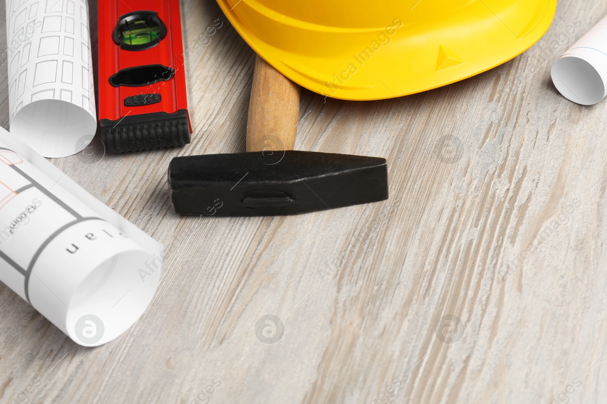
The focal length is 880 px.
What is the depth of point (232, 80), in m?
0.510
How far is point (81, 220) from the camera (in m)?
0.394
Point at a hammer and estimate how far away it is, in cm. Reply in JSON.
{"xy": [273, 165], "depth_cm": 43.3}
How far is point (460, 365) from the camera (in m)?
0.408
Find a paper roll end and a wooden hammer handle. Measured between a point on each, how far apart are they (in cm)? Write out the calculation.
Paper roll end: pixel (54, 127), depth ≈ 47.4 cm
Wooden hammer handle: pixel (272, 110), depth ≈ 46.1 cm
Difference in the image plane ≈ 11.9 cm
Depth difference = 47.4 − 46.1 = 1.3 cm
Distance = √(difference in the image plane² + depth difference²) = √(11.9² + 1.3²) = 12.0 cm
